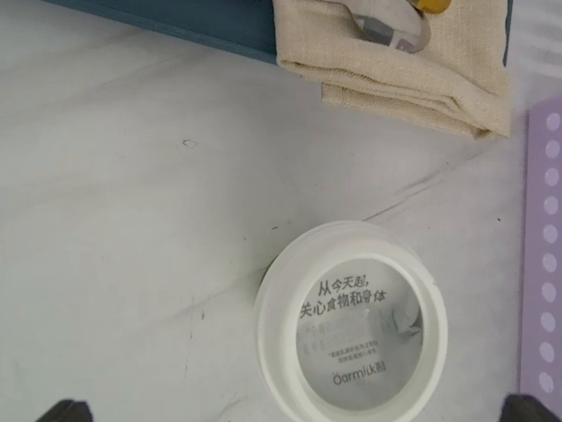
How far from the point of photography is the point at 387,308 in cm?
17.3

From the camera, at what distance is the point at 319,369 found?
164 millimetres

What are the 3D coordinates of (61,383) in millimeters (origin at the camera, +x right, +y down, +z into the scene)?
(-97, 70, 199)

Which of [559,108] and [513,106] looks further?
[513,106]

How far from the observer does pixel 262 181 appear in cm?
22.1

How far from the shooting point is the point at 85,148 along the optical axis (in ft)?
0.66

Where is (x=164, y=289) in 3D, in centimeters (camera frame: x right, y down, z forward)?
(-5.5, 3.4, 21.0)

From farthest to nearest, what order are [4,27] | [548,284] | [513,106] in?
[513,106], [548,284], [4,27]

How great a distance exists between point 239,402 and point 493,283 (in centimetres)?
15.4

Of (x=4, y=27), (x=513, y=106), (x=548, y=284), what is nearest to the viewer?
(x=4, y=27)

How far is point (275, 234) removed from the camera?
223mm

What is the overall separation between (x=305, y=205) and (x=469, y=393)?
0.14 metres

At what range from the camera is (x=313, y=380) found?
0.529 feet

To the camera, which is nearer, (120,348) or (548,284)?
(120,348)

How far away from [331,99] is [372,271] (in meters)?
0.08

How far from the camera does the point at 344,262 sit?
168mm

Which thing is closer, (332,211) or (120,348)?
(120,348)

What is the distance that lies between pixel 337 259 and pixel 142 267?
0.323 ft

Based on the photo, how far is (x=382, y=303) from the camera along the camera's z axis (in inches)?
6.80

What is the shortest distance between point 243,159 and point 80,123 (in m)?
0.08

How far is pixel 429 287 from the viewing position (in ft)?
0.54

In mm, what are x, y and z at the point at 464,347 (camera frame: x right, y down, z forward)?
(103, 70, 252)

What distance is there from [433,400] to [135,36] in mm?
237
